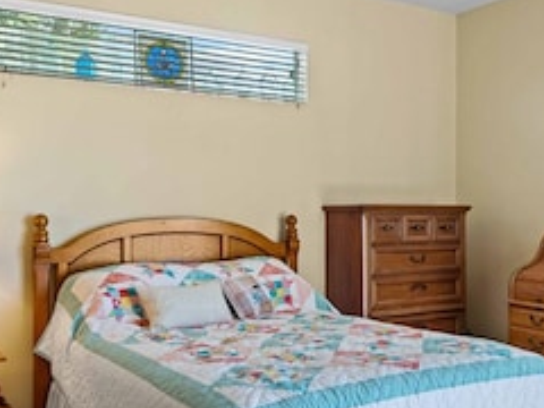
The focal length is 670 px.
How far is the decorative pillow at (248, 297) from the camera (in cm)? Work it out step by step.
Opposite edges: (225, 298), (272, 298)
True size ≈ 24.2 cm
Size in pixels = 272 − 225 = 47 px
Depth = focal length × true size / size in pixels = 670 × 24.2 / 47 = 345.0 cm
